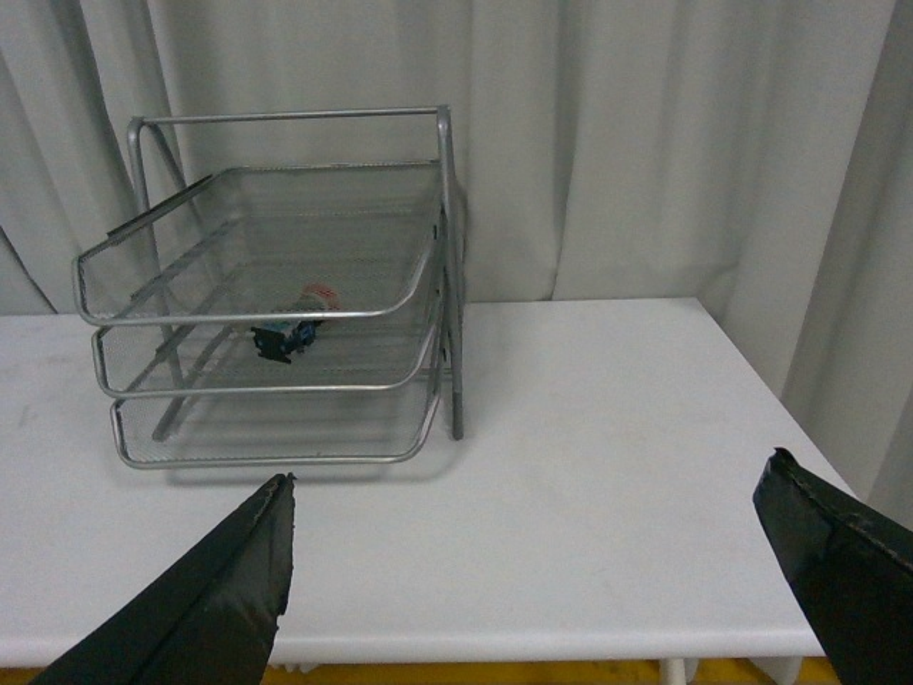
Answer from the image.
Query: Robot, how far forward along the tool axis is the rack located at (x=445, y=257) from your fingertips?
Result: About 15.0 in.
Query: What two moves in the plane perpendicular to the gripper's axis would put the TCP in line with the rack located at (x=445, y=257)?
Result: Left 0.8 in; down 4.1 in.
